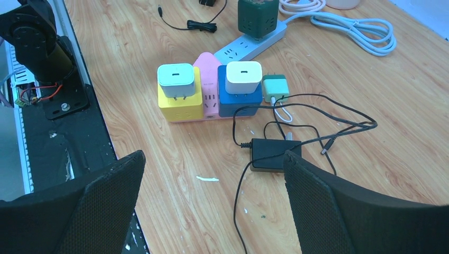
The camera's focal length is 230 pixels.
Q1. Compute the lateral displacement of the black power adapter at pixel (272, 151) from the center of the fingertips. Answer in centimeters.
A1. 7.8 cm right.

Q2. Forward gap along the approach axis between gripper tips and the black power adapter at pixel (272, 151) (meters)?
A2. 0.103 m forward.

